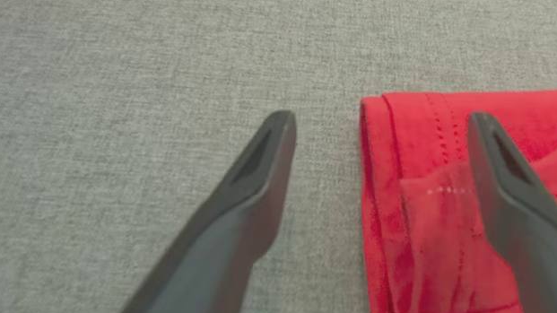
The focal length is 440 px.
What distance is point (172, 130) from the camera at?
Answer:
Roughly 152 millimetres.
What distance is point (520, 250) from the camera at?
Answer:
Roughly 71 millimetres.
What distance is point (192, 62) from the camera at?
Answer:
Roughly 165 millimetres.
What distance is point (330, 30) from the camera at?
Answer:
Roughly 169 millimetres.
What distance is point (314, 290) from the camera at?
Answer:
Roughly 126 millimetres.
